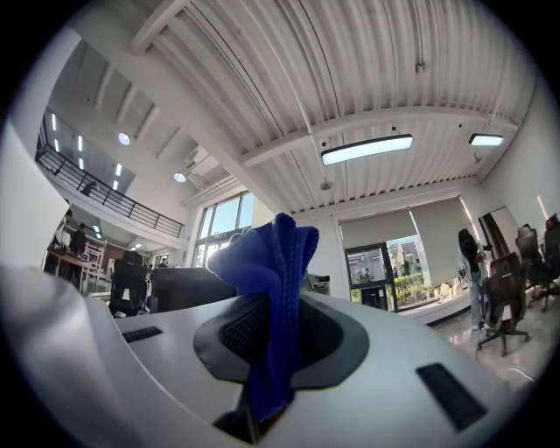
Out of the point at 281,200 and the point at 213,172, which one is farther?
the point at 213,172

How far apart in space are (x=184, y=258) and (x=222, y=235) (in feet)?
8.218

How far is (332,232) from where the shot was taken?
3014 mm

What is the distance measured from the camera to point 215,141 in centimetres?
132.5

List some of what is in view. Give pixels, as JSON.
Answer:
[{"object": "folded wad", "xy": [276, 289]}]

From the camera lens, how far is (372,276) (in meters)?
2.536

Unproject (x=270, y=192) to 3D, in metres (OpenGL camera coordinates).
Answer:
(-0.240, 0.604, -2.421)

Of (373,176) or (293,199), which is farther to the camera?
(293,199)

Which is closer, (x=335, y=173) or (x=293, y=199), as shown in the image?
(x=335, y=173)

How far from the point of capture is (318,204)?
10.139ft

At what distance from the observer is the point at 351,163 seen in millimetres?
1968

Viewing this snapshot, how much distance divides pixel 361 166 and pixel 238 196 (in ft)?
15.983

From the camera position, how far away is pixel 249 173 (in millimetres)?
1886

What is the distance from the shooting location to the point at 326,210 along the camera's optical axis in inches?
122.47

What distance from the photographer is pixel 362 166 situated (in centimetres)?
201.2

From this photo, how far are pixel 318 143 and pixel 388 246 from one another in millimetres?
2702

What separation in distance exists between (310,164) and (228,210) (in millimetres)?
4532

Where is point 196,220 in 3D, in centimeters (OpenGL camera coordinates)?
(-436.4, 26.2, -592.9)
